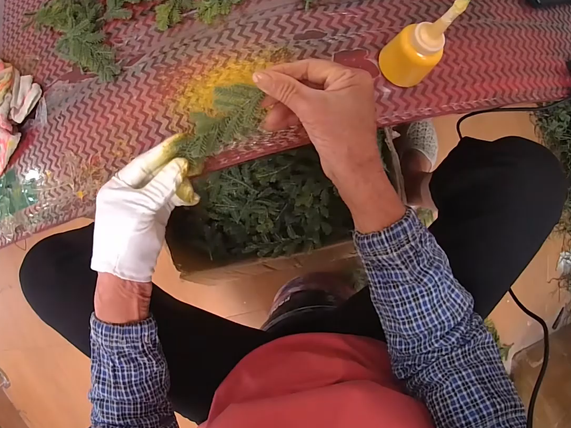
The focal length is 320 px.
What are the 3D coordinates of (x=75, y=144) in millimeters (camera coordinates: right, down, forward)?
(-289, -102, 375)

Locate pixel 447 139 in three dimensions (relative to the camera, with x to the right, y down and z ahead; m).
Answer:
(0.390, -0.182, 0.694)

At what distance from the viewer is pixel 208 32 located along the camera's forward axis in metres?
0.344

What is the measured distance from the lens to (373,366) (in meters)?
0.320

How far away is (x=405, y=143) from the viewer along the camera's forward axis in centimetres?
69.3

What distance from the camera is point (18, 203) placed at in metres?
0.399

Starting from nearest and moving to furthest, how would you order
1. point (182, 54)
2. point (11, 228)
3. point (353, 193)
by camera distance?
1. point (353, 193)
2. point (182, 54)
3. point (11, 228)

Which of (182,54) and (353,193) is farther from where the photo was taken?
(182,54)

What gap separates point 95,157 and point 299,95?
299 millimetres

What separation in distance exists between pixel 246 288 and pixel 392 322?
0.568m

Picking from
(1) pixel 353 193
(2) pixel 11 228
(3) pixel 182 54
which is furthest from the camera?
(2) pixel 11 228

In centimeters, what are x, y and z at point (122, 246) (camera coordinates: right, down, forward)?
(-13.4, 2.6, 24.1)

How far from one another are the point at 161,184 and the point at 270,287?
58.3 centimetres

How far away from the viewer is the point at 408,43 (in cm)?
25.9

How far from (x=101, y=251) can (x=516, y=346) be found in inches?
47.16

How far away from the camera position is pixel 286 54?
0.342 meters

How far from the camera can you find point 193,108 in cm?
35.9

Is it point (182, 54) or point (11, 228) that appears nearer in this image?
point (182, 54)

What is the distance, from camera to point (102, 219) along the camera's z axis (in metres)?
0.249

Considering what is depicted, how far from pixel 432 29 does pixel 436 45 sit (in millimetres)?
18

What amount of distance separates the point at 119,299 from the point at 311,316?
1.136 ft

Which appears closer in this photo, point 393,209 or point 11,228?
point 393,209

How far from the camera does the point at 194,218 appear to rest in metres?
0.580
